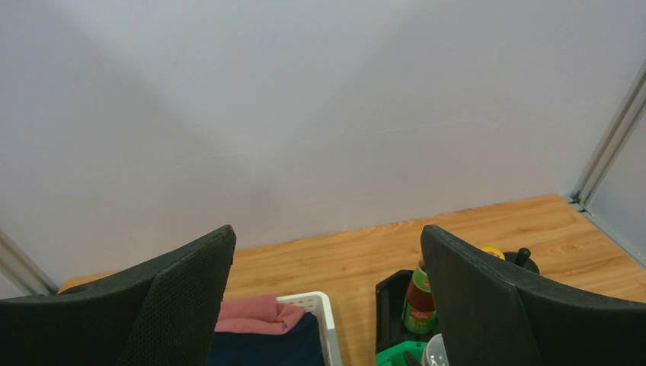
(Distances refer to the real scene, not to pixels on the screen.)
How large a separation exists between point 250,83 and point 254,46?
0.055 metres

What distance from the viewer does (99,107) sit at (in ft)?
1.552

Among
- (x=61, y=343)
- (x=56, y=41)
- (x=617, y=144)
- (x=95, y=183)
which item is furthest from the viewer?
(x=617, y=144)

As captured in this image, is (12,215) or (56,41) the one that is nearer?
(56,41)

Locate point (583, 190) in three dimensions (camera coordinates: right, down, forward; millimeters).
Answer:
(608, 9, 778)

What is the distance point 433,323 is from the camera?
1.650 feet

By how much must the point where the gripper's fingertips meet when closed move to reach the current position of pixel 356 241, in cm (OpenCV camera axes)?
(6.0, 9.8, 55.0)

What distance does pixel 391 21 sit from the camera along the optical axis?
0.477m

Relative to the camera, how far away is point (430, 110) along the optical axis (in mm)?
581

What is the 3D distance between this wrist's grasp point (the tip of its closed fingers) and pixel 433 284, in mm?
51

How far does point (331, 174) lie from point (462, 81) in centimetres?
28.0

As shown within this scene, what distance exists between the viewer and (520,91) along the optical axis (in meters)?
0.594

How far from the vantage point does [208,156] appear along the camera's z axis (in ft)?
1.820

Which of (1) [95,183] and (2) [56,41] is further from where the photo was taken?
(1) [95,183]

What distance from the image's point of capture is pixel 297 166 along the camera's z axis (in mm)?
600

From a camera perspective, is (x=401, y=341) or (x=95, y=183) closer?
(x=401, y=341)

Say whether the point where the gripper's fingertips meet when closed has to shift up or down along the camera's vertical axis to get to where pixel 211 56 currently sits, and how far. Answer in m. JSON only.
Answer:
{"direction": "up", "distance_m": 0.201}

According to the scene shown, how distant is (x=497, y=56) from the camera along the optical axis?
54.4 centimetres

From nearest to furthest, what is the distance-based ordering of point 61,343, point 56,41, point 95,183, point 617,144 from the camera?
point 61,343 < point 56,41 < point 95,183 < point 617,144

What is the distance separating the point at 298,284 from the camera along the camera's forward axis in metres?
0.624

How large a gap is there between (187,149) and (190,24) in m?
0.195

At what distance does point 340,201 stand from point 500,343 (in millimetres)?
590

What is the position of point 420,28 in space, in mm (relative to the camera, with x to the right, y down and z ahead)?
(137, -237, 491)

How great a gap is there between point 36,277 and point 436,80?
2.709ft

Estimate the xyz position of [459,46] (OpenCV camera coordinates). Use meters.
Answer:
(0.208, -0.223, 0.520)

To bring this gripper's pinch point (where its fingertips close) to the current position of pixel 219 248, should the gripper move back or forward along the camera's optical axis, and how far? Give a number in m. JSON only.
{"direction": "back", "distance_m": 0.023}

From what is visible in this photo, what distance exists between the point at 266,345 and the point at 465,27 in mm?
562
